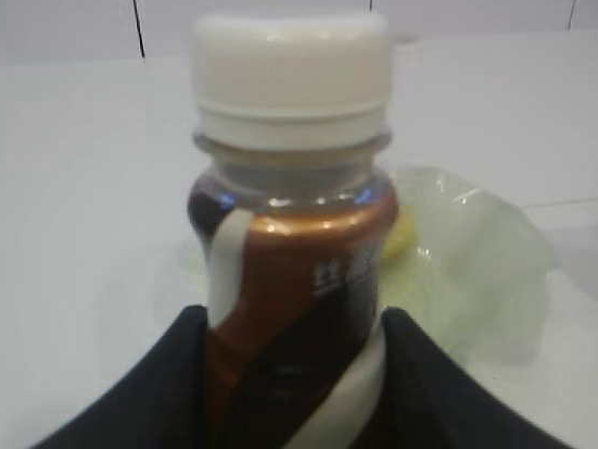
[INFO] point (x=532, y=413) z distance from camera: 11.3 inches.
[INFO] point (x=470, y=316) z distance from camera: 13.4 inches.
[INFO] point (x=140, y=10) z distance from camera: 33.7 inches.
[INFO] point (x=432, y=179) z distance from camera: 15.7 inches.
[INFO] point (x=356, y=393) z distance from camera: 3.6 inches.
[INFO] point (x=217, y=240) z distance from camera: 3.4 inches.
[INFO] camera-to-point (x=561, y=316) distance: 13.8 inches.
